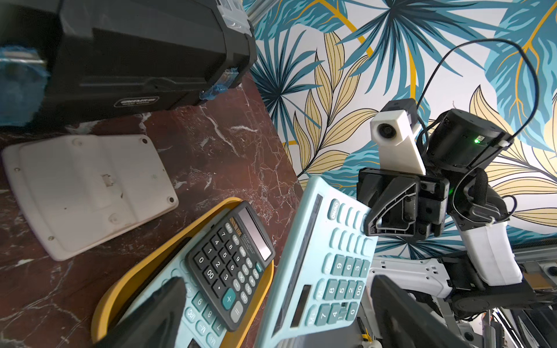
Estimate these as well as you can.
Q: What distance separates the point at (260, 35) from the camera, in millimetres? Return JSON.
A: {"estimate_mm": 734}
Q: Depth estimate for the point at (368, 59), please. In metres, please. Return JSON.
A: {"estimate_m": 0.62}
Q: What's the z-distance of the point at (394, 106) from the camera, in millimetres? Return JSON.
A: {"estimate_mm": 219}
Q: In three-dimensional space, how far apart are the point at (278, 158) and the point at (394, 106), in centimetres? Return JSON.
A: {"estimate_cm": 47}
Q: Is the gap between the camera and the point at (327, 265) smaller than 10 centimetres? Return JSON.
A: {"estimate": false}
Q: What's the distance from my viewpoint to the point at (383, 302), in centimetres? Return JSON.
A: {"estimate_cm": 8}
